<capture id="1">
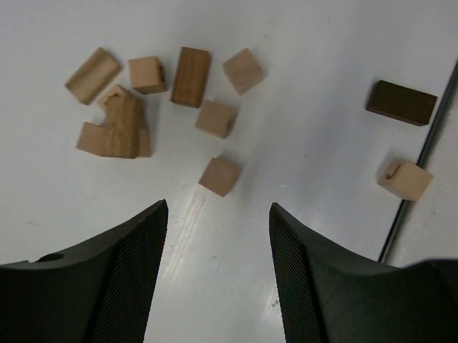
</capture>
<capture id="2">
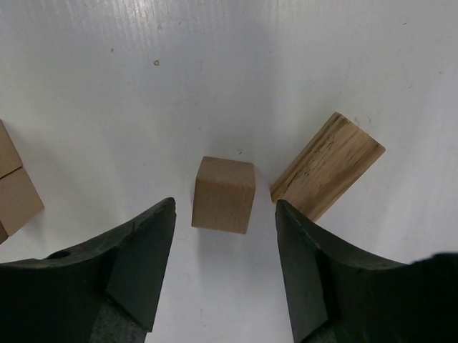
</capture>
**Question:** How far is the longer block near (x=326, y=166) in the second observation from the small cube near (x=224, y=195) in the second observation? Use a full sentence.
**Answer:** The Euclidean distance from the longer block near (x=326, y=166) in the second observation to the small cube near (x=224, y=195) in the second observation measures 56 millimeters.

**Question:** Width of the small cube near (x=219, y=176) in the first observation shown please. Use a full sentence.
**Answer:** The small cube near (x=219, y=176) in the first observation shown is approximately 33 millimeters in width.

